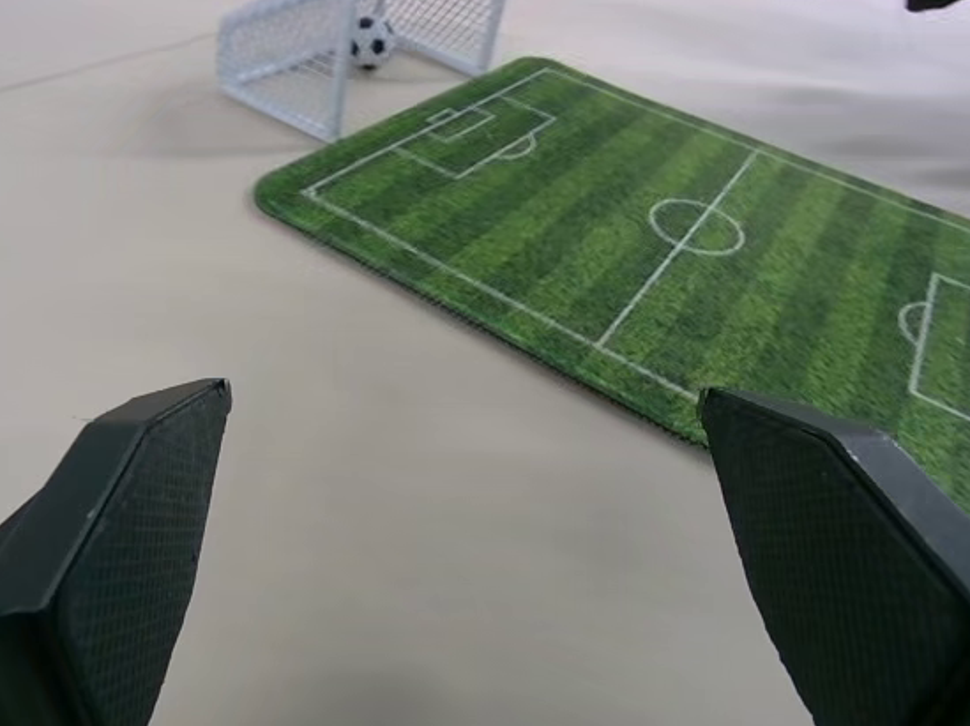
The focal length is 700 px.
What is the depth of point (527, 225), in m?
0.230
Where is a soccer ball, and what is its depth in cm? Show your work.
Pixel: (375, 39)
Edges: (372, 16), (372, 69)
Size in pixels = 69 − 16 = 53 px
Physical size ≈ 2.2 cm
Distance from the camera = focal length × physical size ÷ size in pixels = 700 × 2.2 ÷ 53 = 29.1 cm
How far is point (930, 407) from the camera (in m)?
0.187
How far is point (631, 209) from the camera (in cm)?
24.7
